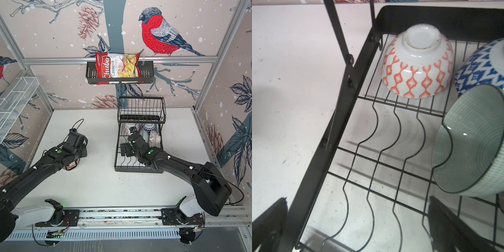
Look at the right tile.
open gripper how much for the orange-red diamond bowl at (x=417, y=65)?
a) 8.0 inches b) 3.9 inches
b
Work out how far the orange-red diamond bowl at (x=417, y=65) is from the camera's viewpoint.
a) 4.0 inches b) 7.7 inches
b
